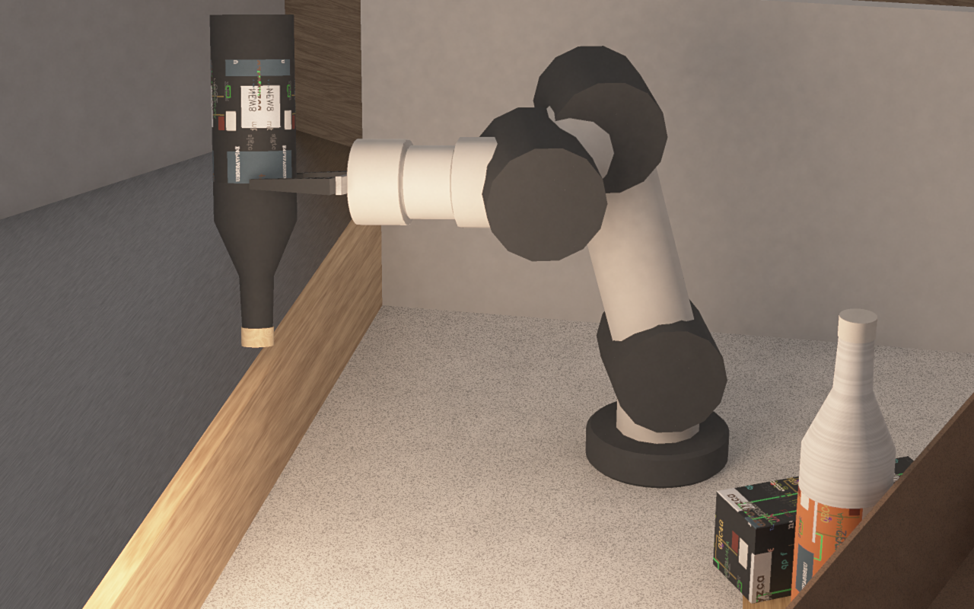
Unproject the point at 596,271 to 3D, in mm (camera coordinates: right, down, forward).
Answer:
(103, -31, 2186)

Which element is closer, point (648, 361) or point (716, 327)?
point (648, 361)

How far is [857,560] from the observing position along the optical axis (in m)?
1.801

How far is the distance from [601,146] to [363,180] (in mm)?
214

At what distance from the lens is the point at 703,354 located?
218.1 centimetres

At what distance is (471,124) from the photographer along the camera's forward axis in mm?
2527

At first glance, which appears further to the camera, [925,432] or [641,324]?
[925,432]

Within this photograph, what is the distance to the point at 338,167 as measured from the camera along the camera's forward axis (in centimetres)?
576.1

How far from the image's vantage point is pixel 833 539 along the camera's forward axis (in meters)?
1.878

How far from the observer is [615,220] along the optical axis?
2.139 meters

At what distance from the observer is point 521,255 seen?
2.037 m

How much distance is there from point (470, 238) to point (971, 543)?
0.718 meters

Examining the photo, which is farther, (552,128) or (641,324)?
(641,324)

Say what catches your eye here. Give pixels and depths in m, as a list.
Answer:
- bottle (842, 453): 1.852 m

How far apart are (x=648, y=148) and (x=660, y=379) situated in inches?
9.06

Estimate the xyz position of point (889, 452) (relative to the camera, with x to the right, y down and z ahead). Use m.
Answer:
(0.322, 0.118, 1.865)

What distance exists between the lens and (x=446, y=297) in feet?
8.566

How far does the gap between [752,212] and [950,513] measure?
573mm
